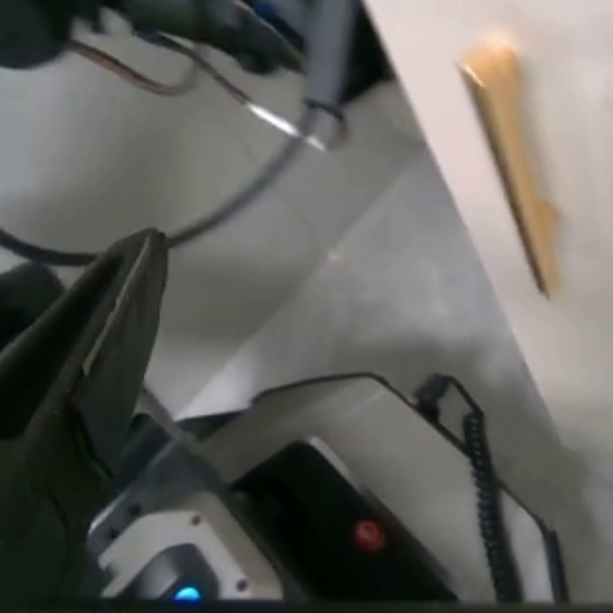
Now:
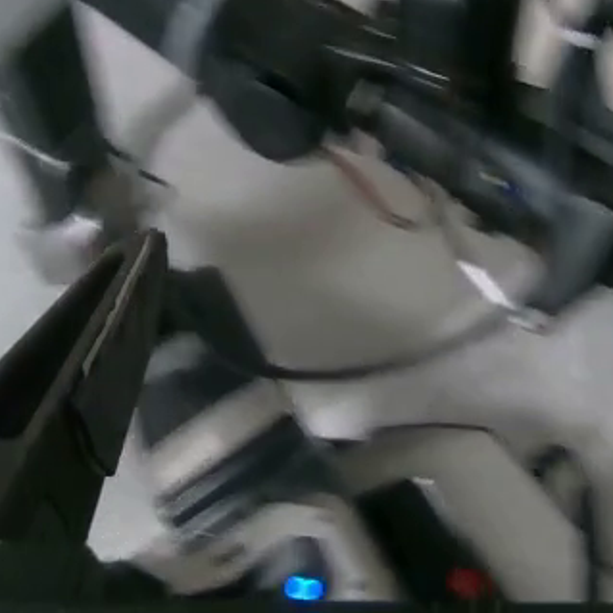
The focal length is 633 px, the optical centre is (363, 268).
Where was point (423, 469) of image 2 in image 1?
[311, 428]
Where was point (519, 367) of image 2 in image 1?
[397, 299]
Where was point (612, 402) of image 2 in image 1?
[489, 316]
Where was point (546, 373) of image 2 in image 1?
[424, 300]
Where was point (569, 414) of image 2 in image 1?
[451, 336]
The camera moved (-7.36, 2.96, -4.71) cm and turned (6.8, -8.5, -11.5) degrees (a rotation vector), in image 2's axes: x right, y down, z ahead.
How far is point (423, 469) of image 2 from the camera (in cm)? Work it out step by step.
Match in image 1: (311, 428)
Lens distortion: small
Without the rotation = (311, 428) rotated by (-6.8, 8.5, 11.5) degrees = (365, 505)
Disparity in x = 365 - 423 = -58 px
Pixels from centre = 365 - 363 = 2 px
Depth = (focal length * move right - pixels from centre * move ahead) / disparity = (633 * (-7.36) - 2 * (-4.71)) / (-58) = (-4658.88 - (-9.42)) / (-58) = -4649.46 / (-58) = 80.2 cm
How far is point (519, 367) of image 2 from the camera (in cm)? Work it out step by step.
Match in image 1: (397, 299)
Lens distortion: small
Without the rotation = (397, 299) rotated by (-6.8, 8.5, 11.5) degrees = (478, 392)
Disparity in x = 478 - 519 = -41 px
Pixels from centre = 478 - 363 = 115 px
Depth = (focal length * move right - pixels from centre * move ahead) / disparity = (633 * (-7.36) - 115 * (-4.71)) / (-41) = (-4658.88 - (-541.65)) / (-41) = -4117.23 / (-41) = 100.4 cm
